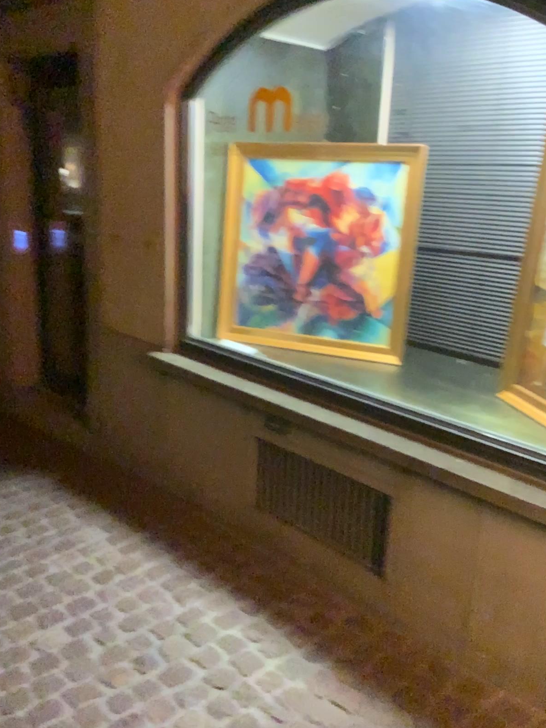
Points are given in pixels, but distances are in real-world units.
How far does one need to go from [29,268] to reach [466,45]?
2825mm

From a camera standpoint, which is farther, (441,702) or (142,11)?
(142,11)

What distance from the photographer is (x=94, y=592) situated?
8.90 ft

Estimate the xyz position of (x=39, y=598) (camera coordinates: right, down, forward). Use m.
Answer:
(-0.84, 0.84, 2.67)

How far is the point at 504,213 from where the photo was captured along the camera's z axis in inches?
120

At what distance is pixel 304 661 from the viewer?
2348 mm

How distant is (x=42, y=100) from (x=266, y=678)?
3470 millimetres

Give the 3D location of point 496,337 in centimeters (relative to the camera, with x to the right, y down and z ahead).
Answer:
(96, -11, 314)

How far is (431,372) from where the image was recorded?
3.05 meters

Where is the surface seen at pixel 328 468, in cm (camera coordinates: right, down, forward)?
(20, 37, 265)

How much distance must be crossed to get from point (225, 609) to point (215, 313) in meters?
1.41

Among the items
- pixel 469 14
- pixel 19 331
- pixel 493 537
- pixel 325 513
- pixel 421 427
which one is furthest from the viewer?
pixel 19 331

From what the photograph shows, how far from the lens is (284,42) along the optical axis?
3326 millimetres

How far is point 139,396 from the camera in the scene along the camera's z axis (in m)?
3.59

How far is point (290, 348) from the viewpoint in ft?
11.0

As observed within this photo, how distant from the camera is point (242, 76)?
10.8ft

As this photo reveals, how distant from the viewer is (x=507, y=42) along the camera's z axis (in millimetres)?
2931

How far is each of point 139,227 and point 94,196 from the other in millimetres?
373

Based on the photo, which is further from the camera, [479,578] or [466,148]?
[466,148]

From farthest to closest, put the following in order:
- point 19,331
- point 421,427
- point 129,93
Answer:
1. point 19,331
2. point 129,93
3. point 421,427

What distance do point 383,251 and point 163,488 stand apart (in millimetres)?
1507

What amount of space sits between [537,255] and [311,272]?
1090mm

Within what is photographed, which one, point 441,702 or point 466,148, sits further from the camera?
point 466,148
